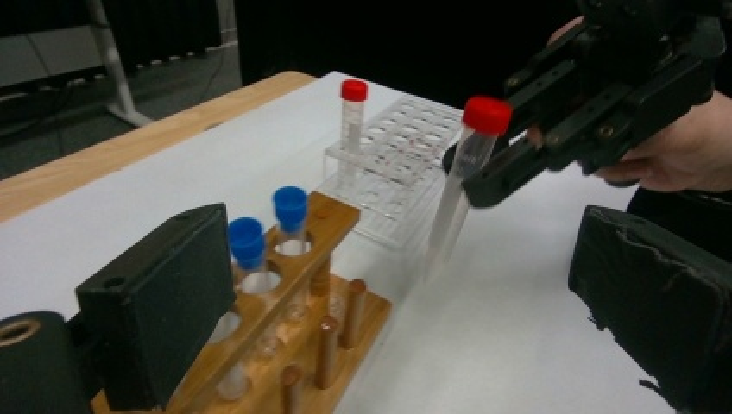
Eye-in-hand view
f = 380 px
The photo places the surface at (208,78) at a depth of 84.5 inches.
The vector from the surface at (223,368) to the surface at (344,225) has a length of 3.9 inches.
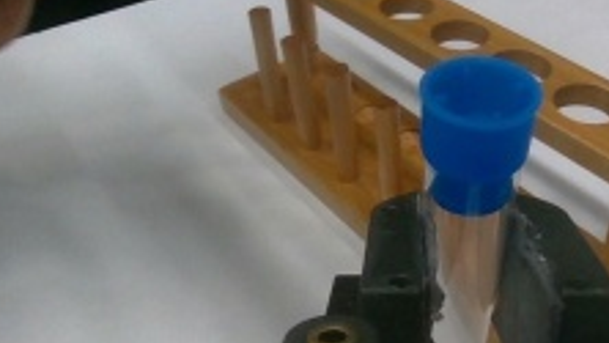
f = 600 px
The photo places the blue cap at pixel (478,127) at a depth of 2.4 inches.
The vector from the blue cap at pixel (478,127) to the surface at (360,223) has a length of 7.9 inches.
